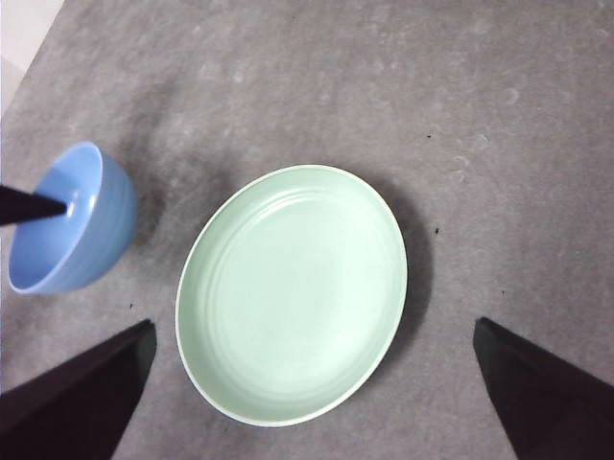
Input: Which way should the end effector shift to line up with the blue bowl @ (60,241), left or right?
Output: left
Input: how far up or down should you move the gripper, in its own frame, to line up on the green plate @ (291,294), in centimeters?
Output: down: 10.3 centimeters
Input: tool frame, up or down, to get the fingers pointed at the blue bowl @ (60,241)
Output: down
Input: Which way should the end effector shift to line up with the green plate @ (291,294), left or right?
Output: left
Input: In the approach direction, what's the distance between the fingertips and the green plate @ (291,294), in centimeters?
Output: 20.0 centimeters
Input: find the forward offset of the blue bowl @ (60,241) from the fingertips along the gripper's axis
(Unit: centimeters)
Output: 28.7 centimeters
